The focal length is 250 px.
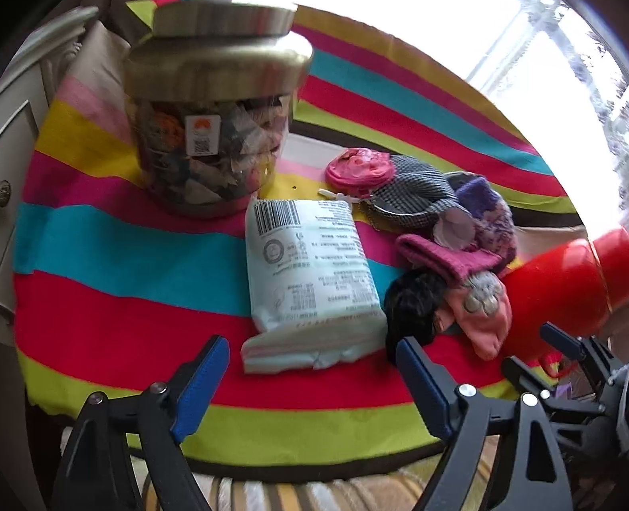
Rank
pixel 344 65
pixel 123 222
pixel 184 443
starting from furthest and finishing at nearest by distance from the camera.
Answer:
pixel 344 65 → pixel 123 222 → pixel 184 443

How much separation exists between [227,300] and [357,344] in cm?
9.9

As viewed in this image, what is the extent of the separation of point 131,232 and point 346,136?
29.5cm

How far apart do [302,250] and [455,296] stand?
0.153 meters

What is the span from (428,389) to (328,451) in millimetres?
113

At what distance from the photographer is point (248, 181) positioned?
0.183m

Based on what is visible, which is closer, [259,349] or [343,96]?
[259,349]

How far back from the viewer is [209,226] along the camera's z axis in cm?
19.0

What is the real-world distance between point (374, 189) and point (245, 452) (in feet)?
0.849

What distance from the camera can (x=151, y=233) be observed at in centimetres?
16.8

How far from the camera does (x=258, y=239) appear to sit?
0.166 metres

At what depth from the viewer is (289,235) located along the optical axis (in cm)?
16.0

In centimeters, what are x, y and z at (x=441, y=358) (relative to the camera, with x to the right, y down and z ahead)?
(12.3, 9.8, 19.9)

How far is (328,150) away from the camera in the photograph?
0.289m

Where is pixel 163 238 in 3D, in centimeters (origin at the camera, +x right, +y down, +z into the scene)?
(-12.0, -1.5, 17.0)

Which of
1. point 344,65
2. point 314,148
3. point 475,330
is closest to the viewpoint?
point 475,330

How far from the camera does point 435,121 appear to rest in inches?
15.58

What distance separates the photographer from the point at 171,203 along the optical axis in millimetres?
173

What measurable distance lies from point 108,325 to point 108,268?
0.145 feet

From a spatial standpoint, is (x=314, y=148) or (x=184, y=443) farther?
(x=314, y=148)

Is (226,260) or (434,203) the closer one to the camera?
(226,260)

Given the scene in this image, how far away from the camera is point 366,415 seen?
156 millimetres

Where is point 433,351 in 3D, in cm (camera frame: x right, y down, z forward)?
(11.3, 8.9, 20.0)
